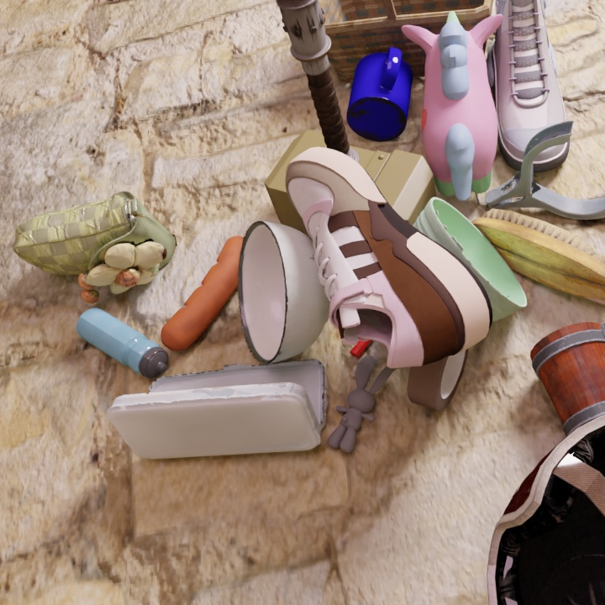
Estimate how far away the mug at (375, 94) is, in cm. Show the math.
Endpoints: (389, 47), (372, 141)
Physical size ~ 12.5 cm
Size in pixels = sqrt((389 - 372)**2 + (141 - 47)**2) = 96 px
Focal length ~ 770 px
Depth = focal length * physical size / size in pixels = 770 * 12.5 / 96 = 100.3 cm
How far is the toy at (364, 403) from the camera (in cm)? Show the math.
Endpoints: (376, 360), (334, 449)
Physical size ~ 10.4 cm
Size in pixels = sqrt((376 - 334)**2 + (449 - 360)**2) = 98 px
Depth = focal length * physical size / size in pixels = 770 * 10.4 / 98 = 81.7 cm
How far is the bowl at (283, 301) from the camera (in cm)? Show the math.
Endpoints: (264, 220), (283, 361)
Physical size ~ 15.6 cm
Size in pixels = sqrt((283 - 264)**2 + (361 - 220)**2) = 142 px
Depth = focal length * physical size / size in pixels = 770 * 15.6 / 142 = 84.6 cm
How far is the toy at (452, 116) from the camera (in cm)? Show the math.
Endpoints: (452, 10), (446, 195)
Physical size ~ 22.2 cm
Size in pixels = sqrt((452 - 446)**2 + (195 - 10)**2) = 185 px
Depth = focal length * physical size / size in pixels = 770 * 22.2 / 185 = 92.4 cm
